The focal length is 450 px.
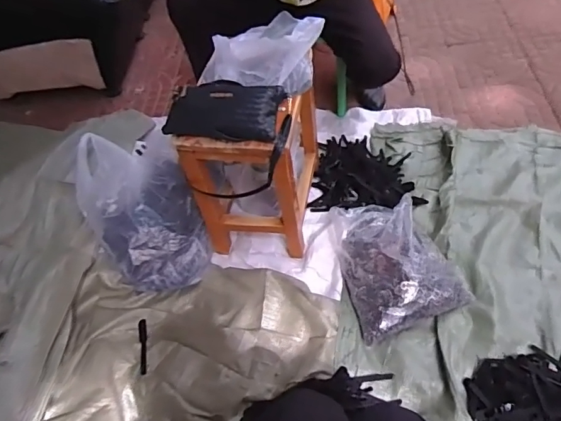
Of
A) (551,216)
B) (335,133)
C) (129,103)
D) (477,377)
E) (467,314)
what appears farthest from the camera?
(129,103)

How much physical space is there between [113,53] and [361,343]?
115.5 centimetres

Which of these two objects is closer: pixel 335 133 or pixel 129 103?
pixel 335 133

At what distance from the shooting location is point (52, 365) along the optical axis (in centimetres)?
95.0

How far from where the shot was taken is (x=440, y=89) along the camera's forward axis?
1.365 m

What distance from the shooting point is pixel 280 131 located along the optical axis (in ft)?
2.681

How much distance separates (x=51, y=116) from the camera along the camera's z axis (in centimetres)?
154.0

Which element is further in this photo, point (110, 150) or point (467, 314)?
point (110, 150)

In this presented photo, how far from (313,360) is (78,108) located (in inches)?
46.01

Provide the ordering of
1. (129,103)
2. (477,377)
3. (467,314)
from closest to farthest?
(477,377) → (467,314) → (129,103)

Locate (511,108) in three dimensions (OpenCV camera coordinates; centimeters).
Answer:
(67.0, -29.7, 126.8)

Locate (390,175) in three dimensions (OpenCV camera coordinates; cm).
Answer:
(28.6, -9.0, 115.6)

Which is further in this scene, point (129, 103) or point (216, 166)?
point (129, 103)

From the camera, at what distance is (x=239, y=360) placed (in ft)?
3.054

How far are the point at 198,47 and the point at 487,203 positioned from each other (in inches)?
32.78

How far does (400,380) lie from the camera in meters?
0.856

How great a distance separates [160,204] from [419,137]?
0.703 m

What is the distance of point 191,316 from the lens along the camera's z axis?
100.5 centimetres

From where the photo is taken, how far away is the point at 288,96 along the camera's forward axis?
84.7 centimetres

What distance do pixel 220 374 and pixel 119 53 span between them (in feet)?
3.637

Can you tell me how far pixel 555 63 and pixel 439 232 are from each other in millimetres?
769

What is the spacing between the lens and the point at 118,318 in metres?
1.011

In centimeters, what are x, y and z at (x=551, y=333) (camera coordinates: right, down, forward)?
(54.6, 24.7, 87.4)
